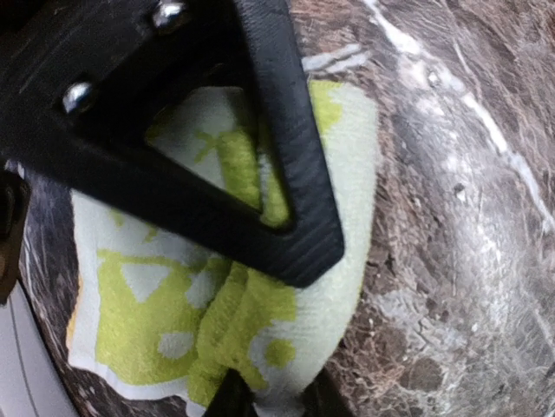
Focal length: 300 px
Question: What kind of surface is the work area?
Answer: A brown marble-look surface with white veins

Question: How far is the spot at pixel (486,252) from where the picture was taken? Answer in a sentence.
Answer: The depth at the spot at pixel (486,252) is 8.2 cm.

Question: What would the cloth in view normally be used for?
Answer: It's normally used for wiping or drying things.

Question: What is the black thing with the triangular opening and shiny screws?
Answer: It looks like part of the gripper, probably one of its fingers.

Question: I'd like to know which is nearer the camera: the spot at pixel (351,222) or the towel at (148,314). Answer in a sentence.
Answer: Comparing the spot at pixel (351,222) and the towel at (148,314), the smaller distance from the camera belongs to the spot at pixel (351,222).

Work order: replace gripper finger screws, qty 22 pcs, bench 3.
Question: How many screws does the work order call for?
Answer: The work order calls for 22 screws.

